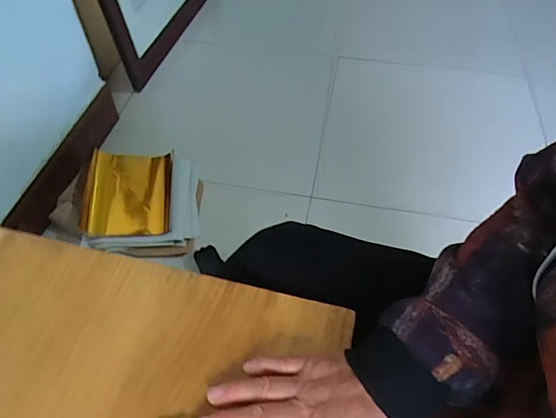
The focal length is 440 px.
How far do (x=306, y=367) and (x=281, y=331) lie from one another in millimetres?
47

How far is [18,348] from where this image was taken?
37.5cm

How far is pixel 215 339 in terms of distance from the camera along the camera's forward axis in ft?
1.24

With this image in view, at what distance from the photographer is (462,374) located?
29.6cm

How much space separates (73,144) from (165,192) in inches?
9.93

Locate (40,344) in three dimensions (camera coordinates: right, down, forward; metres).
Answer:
(-0.207, 0.118, 0.380)

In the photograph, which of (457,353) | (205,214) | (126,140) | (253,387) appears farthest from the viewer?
(126,140)

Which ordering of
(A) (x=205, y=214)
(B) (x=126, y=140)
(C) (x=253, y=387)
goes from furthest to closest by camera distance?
(B) (x=126, y=140), (A) (x=205, y=214), (C) (x=253, y=387)

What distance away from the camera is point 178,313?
0.40 m

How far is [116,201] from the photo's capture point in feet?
3.40

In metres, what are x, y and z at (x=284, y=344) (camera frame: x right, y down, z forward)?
(0.006, 0.117, 0.375)

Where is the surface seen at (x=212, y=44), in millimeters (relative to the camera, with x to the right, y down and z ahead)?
(-215, -539, 1429)

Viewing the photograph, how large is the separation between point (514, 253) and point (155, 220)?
79.5 centimetres

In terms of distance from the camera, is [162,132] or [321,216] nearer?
[321,216]

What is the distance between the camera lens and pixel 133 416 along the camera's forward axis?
1.114 feet

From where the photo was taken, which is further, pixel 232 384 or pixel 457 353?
pixel 232 384

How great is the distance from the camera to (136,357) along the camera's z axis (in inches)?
14.81

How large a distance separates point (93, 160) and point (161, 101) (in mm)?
335

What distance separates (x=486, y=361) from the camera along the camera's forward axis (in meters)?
0.30

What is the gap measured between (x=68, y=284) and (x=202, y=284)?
0.13 metres

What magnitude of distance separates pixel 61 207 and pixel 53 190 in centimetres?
7.1

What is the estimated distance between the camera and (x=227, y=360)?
0.37m

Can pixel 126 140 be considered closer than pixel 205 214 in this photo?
No
